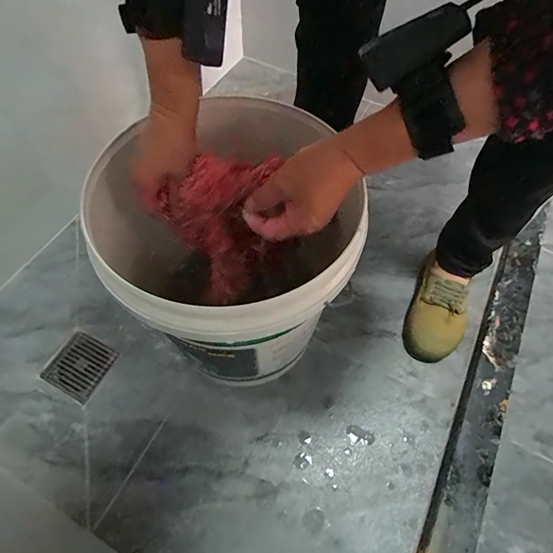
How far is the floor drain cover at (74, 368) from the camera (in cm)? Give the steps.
Edges: (97, 339), (61, 391)
Real size ≈ 10.7 cm
Apparent size = √((97 - 61)² + (391 - 339)²) = 63 px
Focal length ≈ 360 px
Depth = focal length × real size / apparent size = 360 × 10.7 / 63 = 61.1 cm
